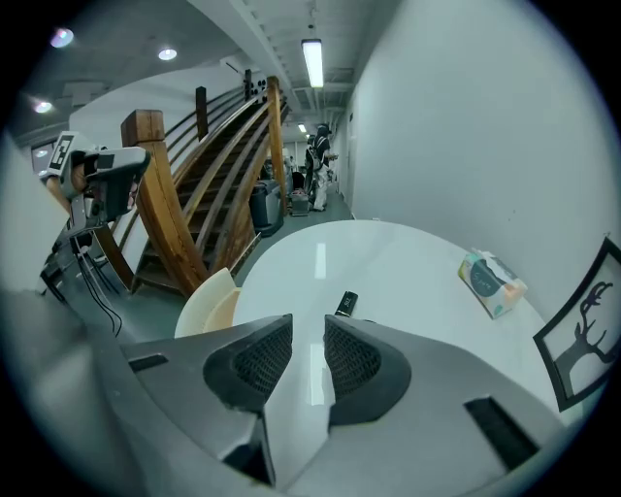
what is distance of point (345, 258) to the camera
It's 30.4 centimeters away.
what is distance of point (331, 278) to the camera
It's 25.8 centimeters away.
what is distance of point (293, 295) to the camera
It's 22.7 centimeters away.
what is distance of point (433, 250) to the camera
It's 30.5 centimeters away.
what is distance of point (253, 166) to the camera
It's 156.0 centimeters away.
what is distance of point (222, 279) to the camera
It's 36.4 centimeters away.
